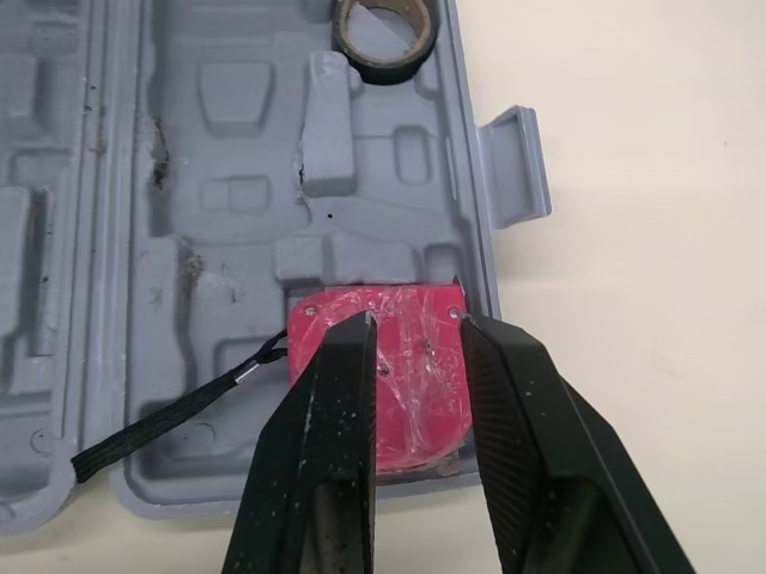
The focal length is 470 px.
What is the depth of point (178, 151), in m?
0.17
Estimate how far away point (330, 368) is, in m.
0.07
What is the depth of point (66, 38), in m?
0.17
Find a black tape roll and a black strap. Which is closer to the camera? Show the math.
Black tape roll: pixel (424, 23), depth ≈ 18.4 cm
Black strap: pixel (123, 443), depth ≈ 12.9 cm
Comparison: 12.9 < 18.4
Answer: black strap
